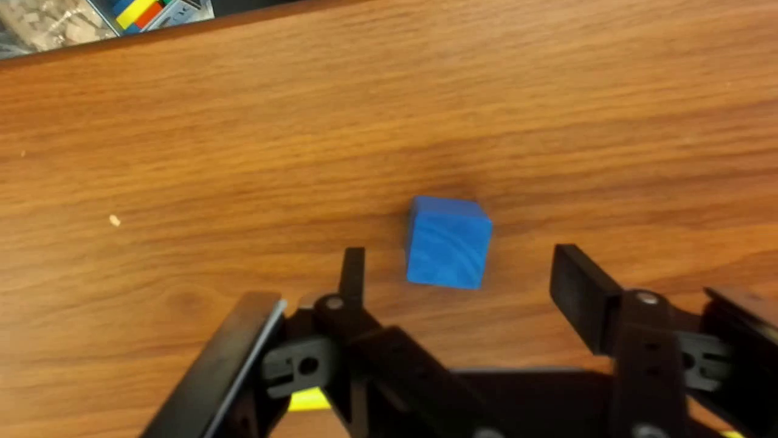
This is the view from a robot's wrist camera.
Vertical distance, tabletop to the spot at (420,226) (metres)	0.034
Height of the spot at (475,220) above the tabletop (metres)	0.034
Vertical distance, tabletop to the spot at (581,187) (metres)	0.000
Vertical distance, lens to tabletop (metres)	0.210
